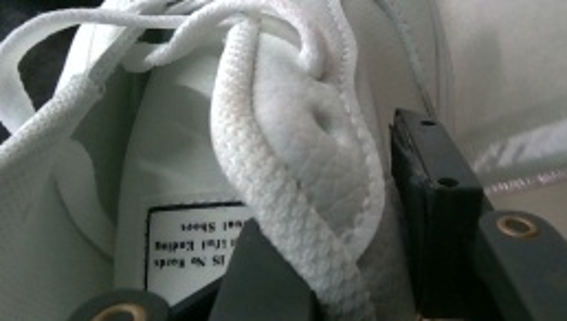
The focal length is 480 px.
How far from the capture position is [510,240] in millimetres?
67

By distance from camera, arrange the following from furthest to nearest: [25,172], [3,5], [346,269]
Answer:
[3,5]
[25,172]
[346,269]

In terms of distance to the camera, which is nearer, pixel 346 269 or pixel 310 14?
pixel 346 269

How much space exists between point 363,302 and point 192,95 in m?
0.07

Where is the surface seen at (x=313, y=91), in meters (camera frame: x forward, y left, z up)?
(0.083, -0.005, 0.012)

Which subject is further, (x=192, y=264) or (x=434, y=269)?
(x=192, y=264)

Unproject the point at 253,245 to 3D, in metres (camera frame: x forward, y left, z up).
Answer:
(0.072, 0.004, -0.012)

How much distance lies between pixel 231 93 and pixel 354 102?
0.02 metres

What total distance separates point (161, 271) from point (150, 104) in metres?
0.04

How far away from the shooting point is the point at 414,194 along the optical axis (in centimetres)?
7.9

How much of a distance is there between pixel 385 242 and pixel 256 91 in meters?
0.03

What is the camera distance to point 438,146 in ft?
0.28

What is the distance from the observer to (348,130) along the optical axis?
0.08 meters

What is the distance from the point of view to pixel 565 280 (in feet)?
0.19

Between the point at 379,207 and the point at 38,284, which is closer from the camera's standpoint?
the point at 379,207

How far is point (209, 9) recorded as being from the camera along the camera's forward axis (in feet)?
0.35

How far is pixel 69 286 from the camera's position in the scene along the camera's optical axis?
0.11 m

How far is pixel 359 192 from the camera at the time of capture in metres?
0.07

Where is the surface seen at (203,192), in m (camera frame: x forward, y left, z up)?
(0.106, 0.017, -0.007)

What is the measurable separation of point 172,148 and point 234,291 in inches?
2.38

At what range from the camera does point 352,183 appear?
0.07m

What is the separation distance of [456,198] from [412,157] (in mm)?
13

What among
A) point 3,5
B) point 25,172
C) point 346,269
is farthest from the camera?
point 3,5
